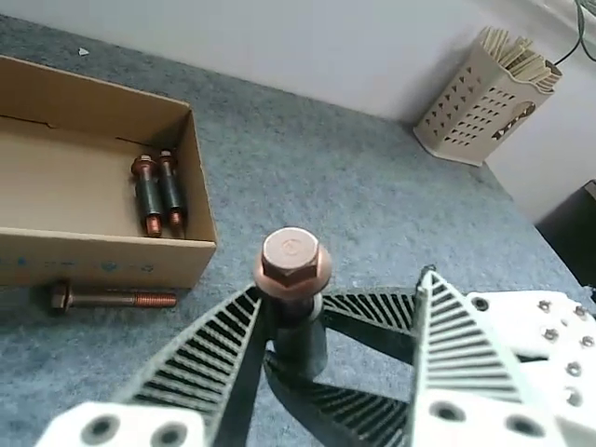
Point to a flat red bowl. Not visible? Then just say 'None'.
None
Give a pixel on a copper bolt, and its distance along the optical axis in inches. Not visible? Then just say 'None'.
[292, 259], 4.2 inches
